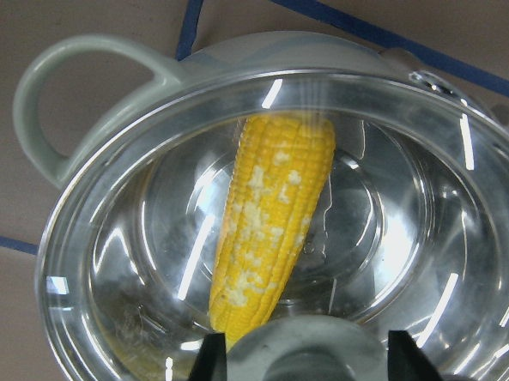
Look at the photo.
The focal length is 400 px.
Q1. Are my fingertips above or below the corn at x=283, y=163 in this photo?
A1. below

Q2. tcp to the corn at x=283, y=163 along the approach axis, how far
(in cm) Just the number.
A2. 4

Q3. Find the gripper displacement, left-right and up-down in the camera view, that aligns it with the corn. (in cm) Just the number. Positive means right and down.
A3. -1, -8

